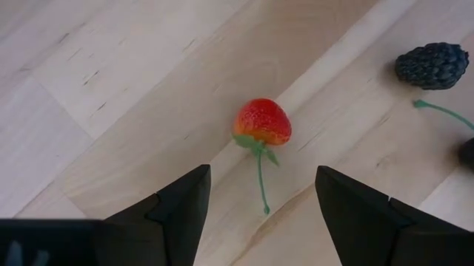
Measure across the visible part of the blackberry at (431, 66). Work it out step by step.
Real size ~ 2.2 cm
Opposite edges: (431, 43), (431, 89)
Size in pixels = 89 - 43 = 46 px
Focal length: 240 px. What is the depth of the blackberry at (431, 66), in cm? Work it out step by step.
Depth = focal length * real size / size in pixels = 240 * 2.2 / 46 = 11.5 cm
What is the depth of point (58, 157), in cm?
11.6
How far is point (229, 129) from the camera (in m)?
0.121
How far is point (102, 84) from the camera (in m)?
0.118
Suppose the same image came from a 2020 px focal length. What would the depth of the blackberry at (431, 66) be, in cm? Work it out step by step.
Depth = focal length * real size / size in pixels = 2020 * 2.2 / 46 = 96.6 cm
